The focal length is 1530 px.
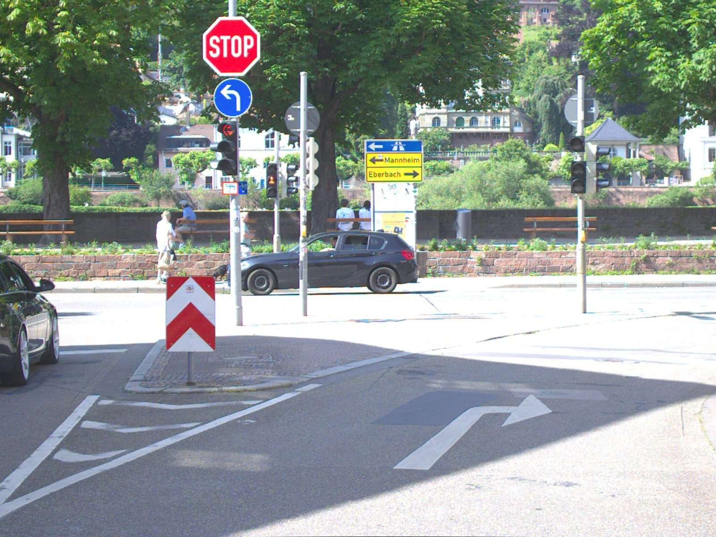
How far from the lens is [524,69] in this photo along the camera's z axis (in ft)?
140

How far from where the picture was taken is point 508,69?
42.3 metres

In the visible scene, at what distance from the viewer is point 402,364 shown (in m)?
18.4

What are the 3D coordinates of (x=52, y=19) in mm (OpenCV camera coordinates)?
(-7618, -6183, 38375)

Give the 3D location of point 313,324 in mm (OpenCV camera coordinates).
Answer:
(-682, 854, 23575)

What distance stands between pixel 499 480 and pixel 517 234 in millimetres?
39320

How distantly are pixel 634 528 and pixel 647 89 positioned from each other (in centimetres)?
4389

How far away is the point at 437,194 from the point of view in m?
39.5

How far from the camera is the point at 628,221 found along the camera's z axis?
49764mm

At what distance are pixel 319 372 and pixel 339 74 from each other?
29122mm

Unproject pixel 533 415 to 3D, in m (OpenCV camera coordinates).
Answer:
(1.56, 1.30, 13.63)

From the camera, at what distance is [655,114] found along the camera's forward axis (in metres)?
52.1

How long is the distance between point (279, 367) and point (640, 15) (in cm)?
3466

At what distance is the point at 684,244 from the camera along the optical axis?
4106cm

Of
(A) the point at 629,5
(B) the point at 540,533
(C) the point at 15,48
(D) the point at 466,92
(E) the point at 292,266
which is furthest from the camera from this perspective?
(A) the point at 629,5

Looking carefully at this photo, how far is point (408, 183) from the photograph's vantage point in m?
39.8

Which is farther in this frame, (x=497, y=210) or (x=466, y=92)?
(x=497, y=210)

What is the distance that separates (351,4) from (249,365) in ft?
79.7

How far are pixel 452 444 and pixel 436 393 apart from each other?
357 cm

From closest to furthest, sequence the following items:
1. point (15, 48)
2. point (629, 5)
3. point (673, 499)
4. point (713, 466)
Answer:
1. point (673, 499)
2. point (713, 466)
3. point (15, 48)
4. point (629, 5)

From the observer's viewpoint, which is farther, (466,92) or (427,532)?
(466,92)

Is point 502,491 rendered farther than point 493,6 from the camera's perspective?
No

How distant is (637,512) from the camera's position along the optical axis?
885 centimetres
